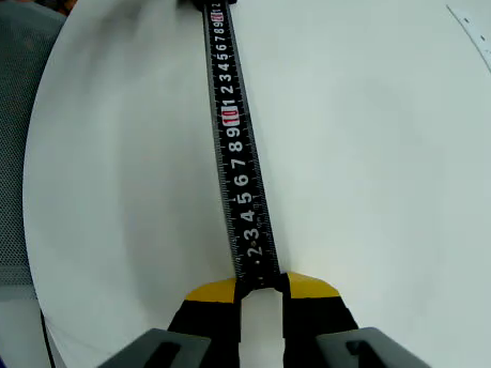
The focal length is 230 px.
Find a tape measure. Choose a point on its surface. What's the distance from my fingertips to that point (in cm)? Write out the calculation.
Where the fingertips would meet: pixel (268, 274), depth ≈ 12.5 cm
Tape measure: pixel (245, 208), depth ≈ 11.5 cm
Ahead = object depth − fingertip depth = 11.5 − 12.5 = -1.0 cm
Right of the fingertips ≈ -1.2 cm
Down from the fingertips ≈ -4.3 cm
Straight-line distance = √(ahead² + right² + down²) = √((-1.0)² + (-1.2)² + (-4.3)²) = 4.6 cm
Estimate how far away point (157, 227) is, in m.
0.132
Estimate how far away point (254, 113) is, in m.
0.142
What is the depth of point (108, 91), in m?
0.157
